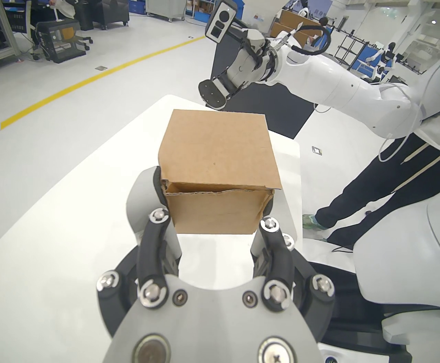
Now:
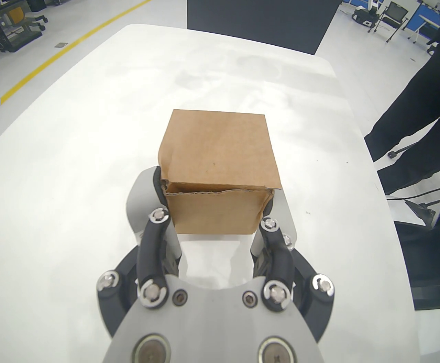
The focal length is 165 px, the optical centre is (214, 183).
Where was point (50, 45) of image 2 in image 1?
[91, 65]
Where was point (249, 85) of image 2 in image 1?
hidden
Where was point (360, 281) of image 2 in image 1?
hidden
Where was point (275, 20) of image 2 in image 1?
[275, 96]
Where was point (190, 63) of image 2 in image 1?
hidden
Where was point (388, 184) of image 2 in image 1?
[352, 239]
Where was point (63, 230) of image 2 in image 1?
[117, 230]
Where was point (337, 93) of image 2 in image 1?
[295, 170]
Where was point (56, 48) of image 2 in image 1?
[95, 70]
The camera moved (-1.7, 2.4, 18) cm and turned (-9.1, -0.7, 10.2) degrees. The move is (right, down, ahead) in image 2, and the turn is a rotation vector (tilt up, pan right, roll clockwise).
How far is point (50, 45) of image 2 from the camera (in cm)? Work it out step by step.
Same point in image 1: (91, 65)
Lens distortion: too large to triangulate
Estimated depth: about 164.5 cm
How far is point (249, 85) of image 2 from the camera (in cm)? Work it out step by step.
Same point in image 1: hidden, so can't triangulate
Estimated depth: about 33.5 cm
